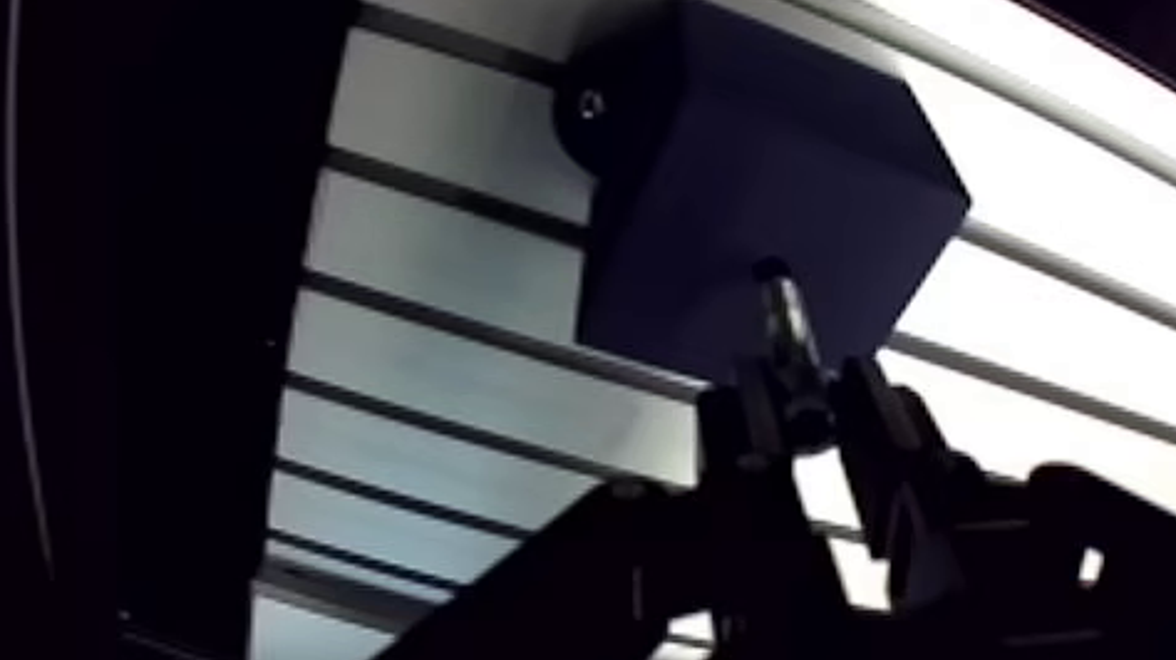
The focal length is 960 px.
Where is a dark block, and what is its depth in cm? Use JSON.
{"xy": [755, 145], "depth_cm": 20.8}
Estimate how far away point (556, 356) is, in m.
0.339
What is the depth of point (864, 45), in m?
0.265
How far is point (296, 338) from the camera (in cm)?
33.3
